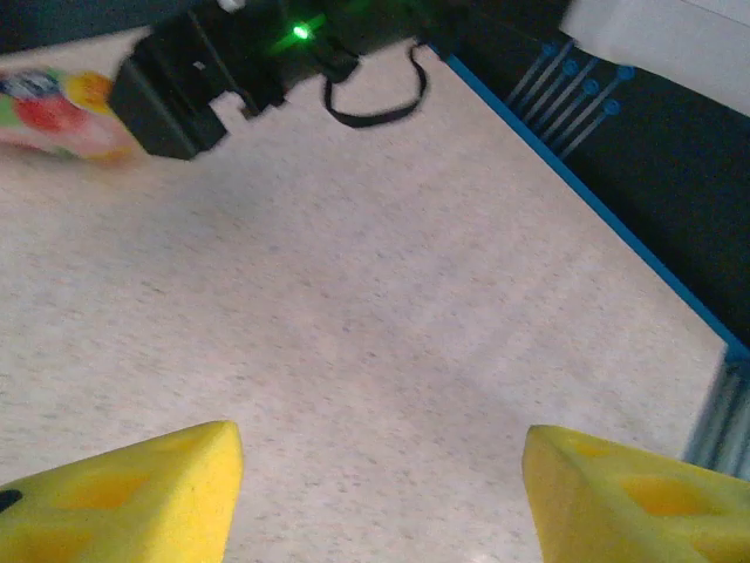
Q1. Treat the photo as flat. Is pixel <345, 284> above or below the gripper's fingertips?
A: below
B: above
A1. B: above

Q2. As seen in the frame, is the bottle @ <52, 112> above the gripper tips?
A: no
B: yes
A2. B: yes

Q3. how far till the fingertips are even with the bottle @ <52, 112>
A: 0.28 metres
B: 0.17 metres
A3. A: 0.28 metres

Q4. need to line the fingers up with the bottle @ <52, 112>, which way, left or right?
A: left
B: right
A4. A: left

